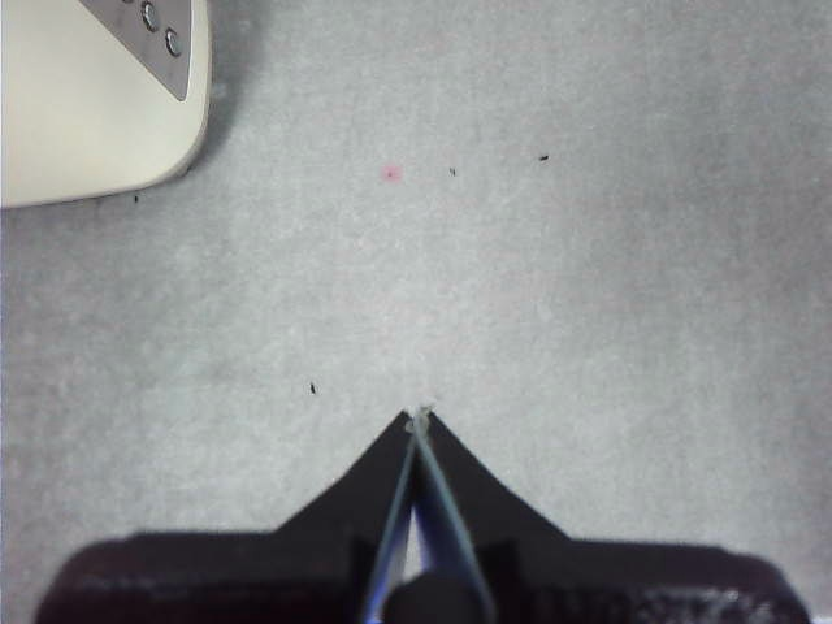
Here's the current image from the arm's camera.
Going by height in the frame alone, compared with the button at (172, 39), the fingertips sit lower.
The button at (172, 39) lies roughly 27.3 centimetres from the fingertips.
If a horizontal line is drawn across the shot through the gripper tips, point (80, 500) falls below it.
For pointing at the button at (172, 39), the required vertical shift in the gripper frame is up.
